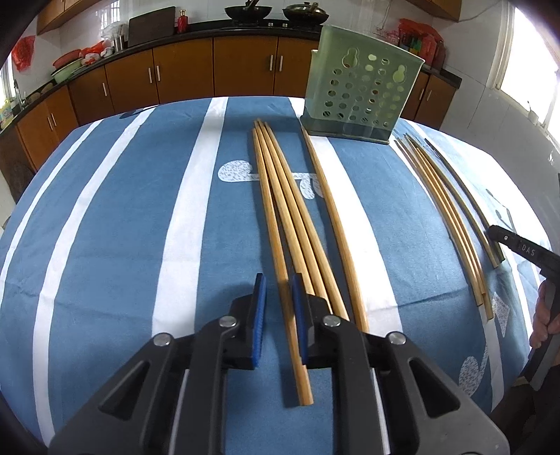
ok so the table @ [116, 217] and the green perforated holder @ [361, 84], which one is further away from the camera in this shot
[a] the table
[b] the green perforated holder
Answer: [b] the green perforated holder
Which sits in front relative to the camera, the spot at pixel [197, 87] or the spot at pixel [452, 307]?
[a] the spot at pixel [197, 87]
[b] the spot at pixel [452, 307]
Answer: [b] the spot at pixel [452, 307]
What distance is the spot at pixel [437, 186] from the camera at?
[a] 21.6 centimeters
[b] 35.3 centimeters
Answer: [a] 21.6 centimeters
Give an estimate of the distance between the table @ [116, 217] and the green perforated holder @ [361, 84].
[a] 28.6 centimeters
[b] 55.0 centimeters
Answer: [a] 28.6 centimeters
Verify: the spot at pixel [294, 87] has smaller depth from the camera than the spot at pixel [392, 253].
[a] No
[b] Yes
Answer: [a] No
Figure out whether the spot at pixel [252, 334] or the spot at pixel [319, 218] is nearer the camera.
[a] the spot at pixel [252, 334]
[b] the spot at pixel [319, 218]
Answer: [a] the spot at pixel [252, 334]
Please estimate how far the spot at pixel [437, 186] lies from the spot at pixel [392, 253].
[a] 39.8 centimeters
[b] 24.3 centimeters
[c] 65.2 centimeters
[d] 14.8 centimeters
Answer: [d] 14.8 centimeters
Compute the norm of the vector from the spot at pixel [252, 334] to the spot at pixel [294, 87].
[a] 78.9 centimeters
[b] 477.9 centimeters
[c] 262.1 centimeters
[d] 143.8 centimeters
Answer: [d] 143.8 centimeters
